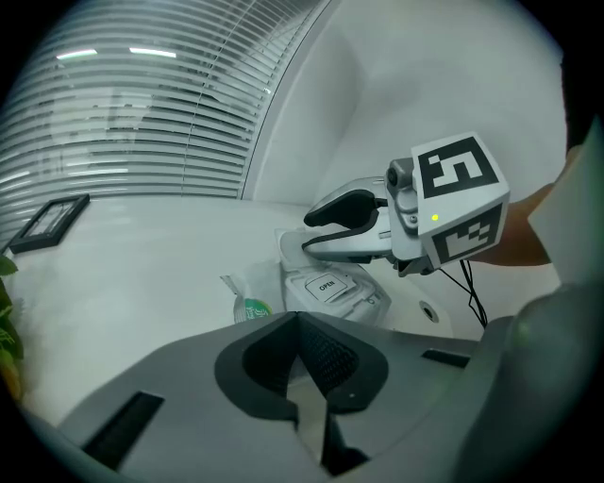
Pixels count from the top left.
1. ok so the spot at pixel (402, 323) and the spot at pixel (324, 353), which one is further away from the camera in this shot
the spot at pixel (402, 323)
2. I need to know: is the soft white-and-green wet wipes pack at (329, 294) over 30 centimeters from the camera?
no
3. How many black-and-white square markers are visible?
Two
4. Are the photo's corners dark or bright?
The corners are dark, with the picture fading to black around its rounded edge.
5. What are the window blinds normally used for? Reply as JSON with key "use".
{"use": "blocking light and giving privacy"}
